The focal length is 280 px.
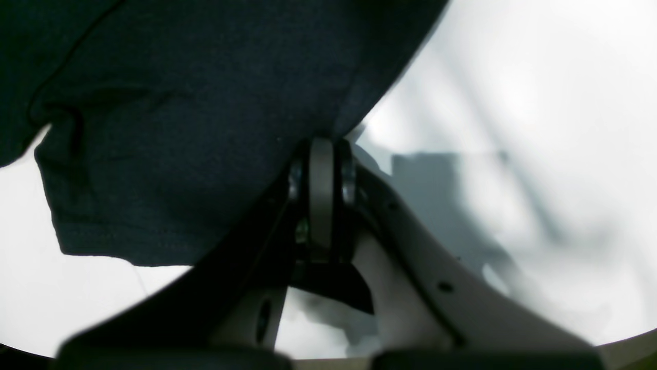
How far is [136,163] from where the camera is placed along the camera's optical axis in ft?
0.431

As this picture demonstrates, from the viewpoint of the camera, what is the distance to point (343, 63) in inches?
4.59

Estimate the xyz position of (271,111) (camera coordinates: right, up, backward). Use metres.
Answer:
(-0.025, 0.033, -0.124)

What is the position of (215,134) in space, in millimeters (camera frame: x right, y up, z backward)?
(-51, 23, -127)

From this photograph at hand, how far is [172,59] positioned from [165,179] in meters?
0.054

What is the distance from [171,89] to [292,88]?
0.056m

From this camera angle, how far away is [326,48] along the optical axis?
0.115 m

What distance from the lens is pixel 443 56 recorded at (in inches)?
4.55

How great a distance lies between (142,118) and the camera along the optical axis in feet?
0.425

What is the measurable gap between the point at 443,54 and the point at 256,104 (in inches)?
3.21

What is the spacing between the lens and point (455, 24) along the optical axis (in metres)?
0.111

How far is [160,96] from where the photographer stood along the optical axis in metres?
0.127

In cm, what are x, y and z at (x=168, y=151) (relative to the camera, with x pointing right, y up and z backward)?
(-7.4, 1.5, -12.9)

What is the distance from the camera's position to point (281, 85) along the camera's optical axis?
0.395 feet

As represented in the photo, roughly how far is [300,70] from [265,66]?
15 mm

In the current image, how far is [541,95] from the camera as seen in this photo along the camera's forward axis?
0.113 metres

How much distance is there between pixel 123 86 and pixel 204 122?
0.133 feet
